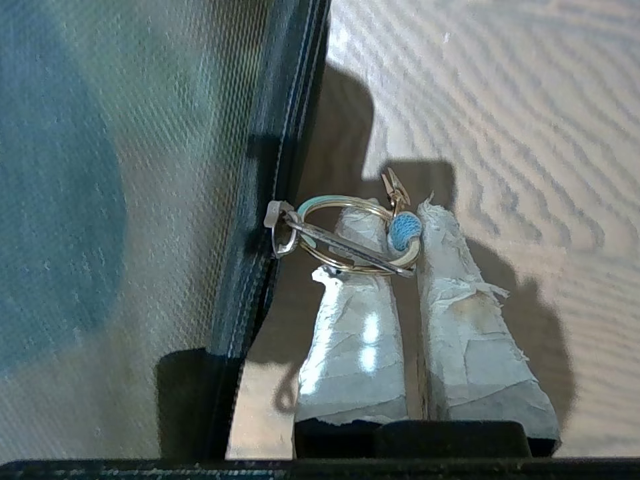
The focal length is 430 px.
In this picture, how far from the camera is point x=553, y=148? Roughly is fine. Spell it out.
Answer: Twenty-eight centimetres
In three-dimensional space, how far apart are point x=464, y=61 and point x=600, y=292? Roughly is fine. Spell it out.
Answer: Nineteen centimetres
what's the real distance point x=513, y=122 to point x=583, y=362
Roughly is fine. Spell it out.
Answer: Eighteen centimetres
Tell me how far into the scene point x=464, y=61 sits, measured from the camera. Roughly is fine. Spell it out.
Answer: Twenty-six centimetres
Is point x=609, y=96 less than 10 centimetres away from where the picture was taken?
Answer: No
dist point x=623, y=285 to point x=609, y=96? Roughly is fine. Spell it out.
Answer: Thirteen centimetres
